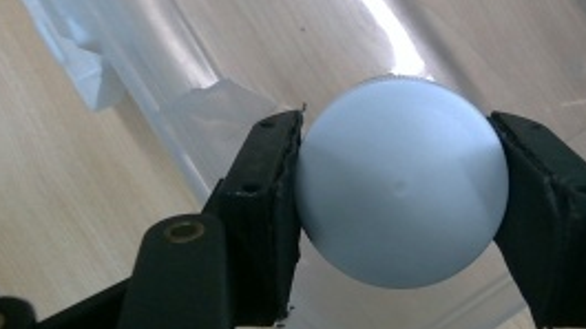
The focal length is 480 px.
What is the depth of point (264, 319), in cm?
7.6
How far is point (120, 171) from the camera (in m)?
0.236
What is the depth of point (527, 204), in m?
0.082
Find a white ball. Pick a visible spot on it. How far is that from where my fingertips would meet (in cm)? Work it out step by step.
Where the fingertips would meet: at (391, 146), depth ≈ 11.2 cm
White ball: at (399, 179), depth ≈ 8.6 cm
Ahead = object depth - fingertip depth = 8.6 - 11.2 = -2.6 cm
Right of the fingertips ≈ -0.1 cm
Down from the fingertips ≈ 0.4 cm
Total distance = √(ahead² + right² + down²) = √((-2.6)² + (-0.1)² + 0.4²) = 2.6 cm
